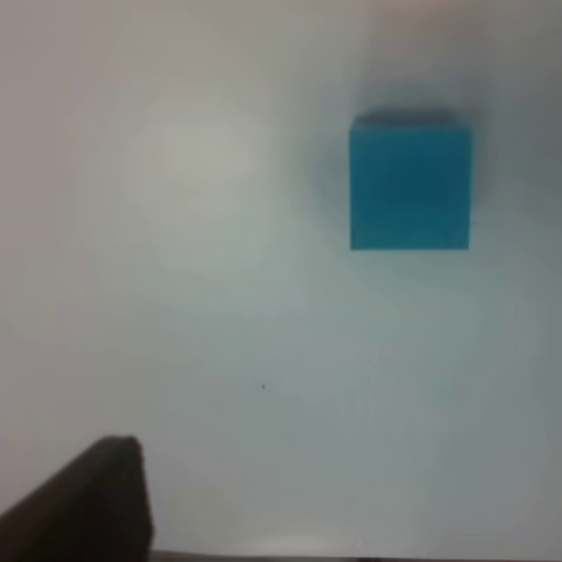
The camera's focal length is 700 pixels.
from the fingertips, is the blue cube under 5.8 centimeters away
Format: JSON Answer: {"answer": false}
